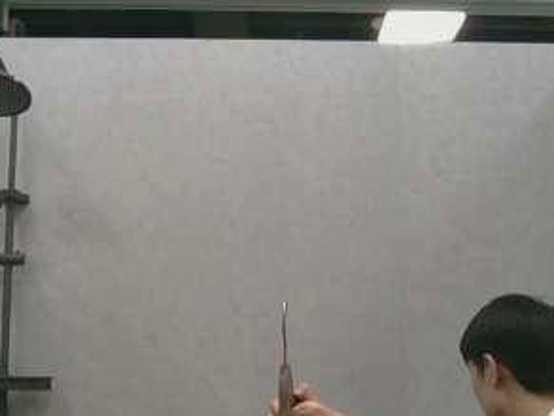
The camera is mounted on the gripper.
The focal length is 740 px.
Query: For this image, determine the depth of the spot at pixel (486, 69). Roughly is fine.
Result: 8ft
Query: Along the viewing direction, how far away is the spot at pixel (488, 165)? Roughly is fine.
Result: 8ft
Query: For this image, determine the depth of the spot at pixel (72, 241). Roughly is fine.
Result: 7ft
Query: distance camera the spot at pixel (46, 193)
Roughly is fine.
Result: 8ft
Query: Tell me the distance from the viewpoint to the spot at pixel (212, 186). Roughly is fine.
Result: 8ft
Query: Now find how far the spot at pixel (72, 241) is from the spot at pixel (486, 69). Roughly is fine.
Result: 5ft
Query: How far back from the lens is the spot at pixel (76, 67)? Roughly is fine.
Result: 8ft
